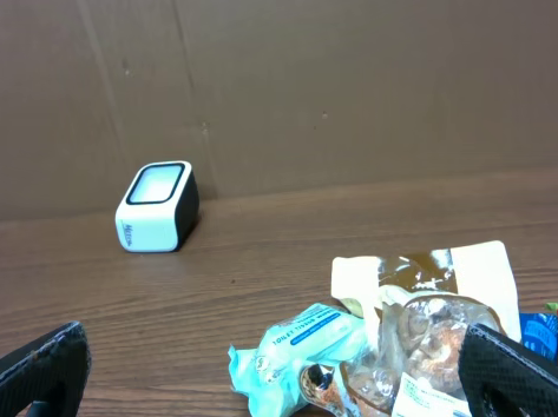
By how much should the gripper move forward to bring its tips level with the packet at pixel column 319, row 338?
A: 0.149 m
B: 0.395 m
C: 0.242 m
A: 0.149 m
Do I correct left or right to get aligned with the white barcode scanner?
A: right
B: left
B: left
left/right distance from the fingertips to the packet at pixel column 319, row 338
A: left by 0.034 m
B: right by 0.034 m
B: right by 0.034 m
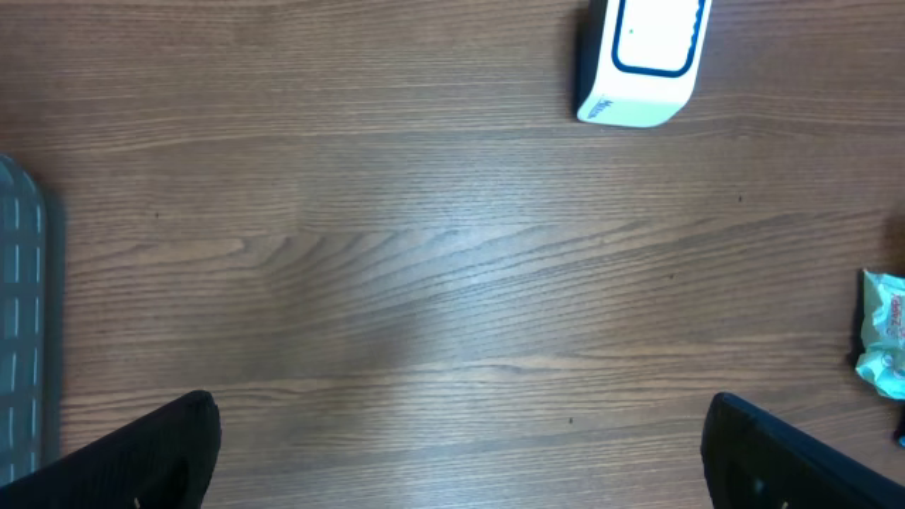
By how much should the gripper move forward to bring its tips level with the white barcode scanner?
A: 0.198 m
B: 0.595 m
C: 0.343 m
C: 0.343 m
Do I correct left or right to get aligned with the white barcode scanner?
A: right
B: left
A: right
